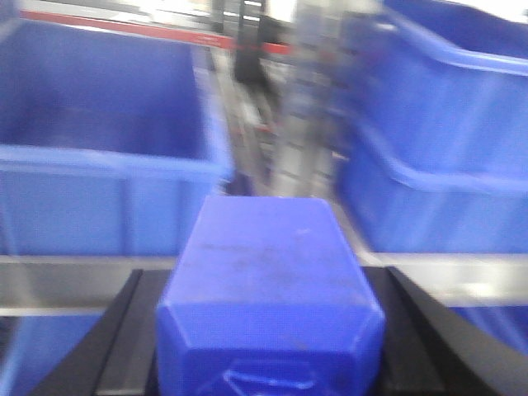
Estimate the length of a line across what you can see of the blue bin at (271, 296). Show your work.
Actual size ≈ 4.0 cm
Edge pixels: (162, 296), (374, 296)
Size in the image = 374 - 162 = 212 px
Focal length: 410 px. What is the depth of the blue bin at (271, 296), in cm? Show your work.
Distance from the camera = focal length × actual size / size in the image = 410 × 4.0 / 212 = 7.7 cm
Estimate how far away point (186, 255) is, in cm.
9.1
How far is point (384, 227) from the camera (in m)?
0.60
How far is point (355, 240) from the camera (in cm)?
65.2
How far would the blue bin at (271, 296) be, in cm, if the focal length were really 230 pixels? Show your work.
Distance from the camera = focal length × actual size / size in the image = 230 × 4.0 / 212 = 4.3 cm
